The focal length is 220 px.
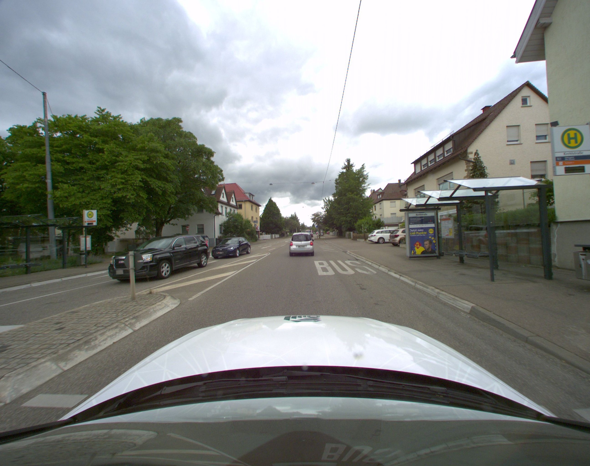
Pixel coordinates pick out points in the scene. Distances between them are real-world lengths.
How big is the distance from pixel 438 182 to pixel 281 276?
19.4 m

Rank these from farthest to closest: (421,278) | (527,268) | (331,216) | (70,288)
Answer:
1. (331,216)
2. (70,288)
3. (527,268)
4. (421,278)

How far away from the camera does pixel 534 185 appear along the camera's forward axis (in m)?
5.49

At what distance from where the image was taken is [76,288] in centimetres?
751

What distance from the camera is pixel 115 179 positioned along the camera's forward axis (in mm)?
16095

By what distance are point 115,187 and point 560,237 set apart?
25720 mm

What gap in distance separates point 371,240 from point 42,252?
48.4m

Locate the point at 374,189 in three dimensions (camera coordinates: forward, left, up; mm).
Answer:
(69504, -23592, 13181)

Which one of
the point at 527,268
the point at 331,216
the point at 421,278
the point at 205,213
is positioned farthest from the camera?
the point at 331,216

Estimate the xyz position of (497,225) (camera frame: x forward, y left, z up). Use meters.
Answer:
(8.51, -7.63, 0.24)

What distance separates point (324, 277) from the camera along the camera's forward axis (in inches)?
297

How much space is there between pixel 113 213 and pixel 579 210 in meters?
26.9

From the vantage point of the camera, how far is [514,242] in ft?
26.3

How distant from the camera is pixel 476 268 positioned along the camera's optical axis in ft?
23.6

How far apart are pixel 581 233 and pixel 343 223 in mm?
35001

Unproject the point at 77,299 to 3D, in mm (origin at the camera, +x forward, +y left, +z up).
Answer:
(5826, 5863, -1771)

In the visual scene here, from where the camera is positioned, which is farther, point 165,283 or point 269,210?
point 269,210

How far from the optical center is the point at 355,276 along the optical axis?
7.45 meters

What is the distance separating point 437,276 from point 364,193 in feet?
120

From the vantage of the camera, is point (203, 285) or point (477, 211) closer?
point (203, 285)

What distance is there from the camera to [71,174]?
55.7ft

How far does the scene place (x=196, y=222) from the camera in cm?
3360

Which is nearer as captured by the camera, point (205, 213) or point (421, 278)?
point (421, 278)
